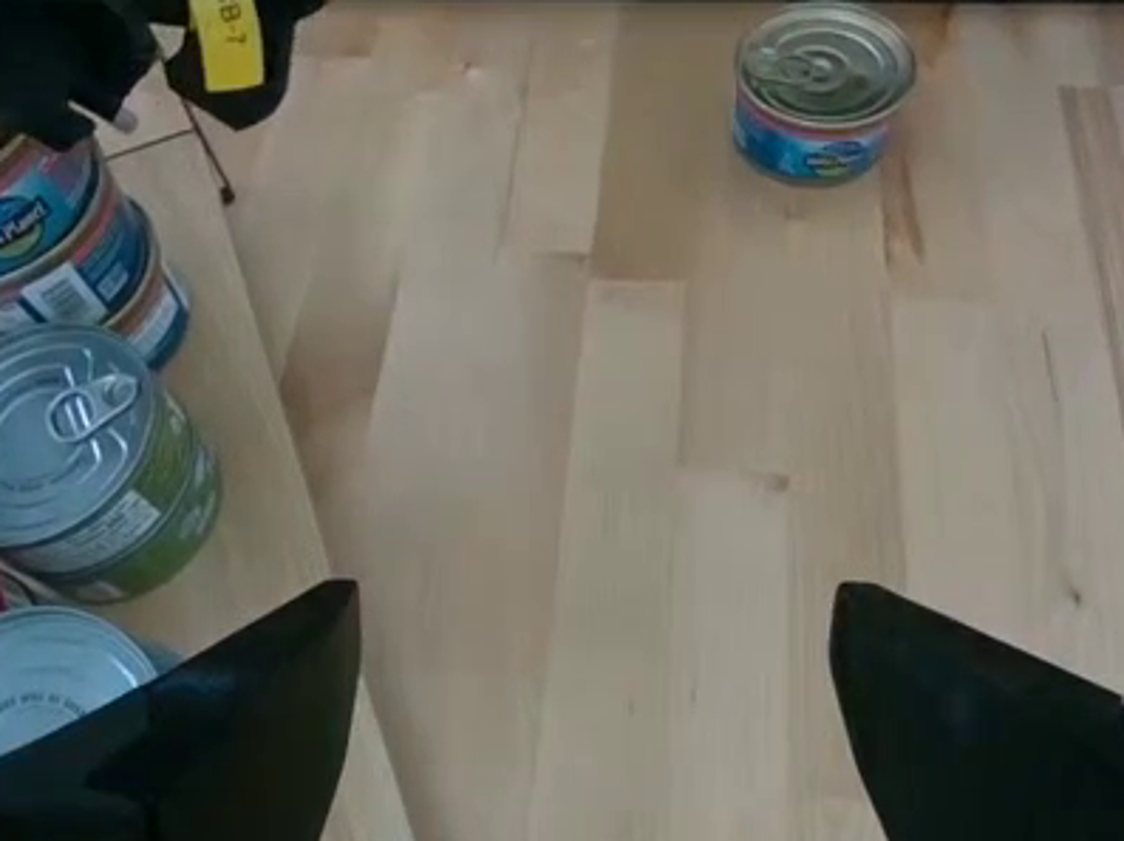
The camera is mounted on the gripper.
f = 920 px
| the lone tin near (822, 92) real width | 7.5 cm |
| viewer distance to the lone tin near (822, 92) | 43.1 cm |
